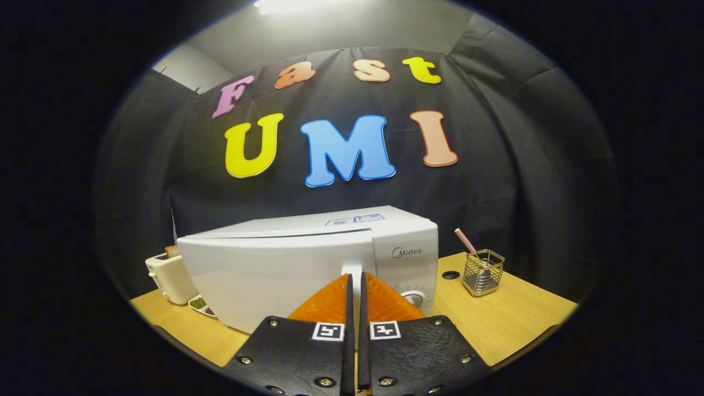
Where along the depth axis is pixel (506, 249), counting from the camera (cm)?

52.2 cm.

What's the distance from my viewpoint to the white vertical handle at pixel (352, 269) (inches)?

Roughly 6.7 in from the viewpoint.

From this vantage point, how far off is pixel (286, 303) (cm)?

Estimated at 17.7 cm.

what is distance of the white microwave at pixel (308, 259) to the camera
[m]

That's 0.176 m.

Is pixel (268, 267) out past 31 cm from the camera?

No.

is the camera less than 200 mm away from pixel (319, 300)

Yes.

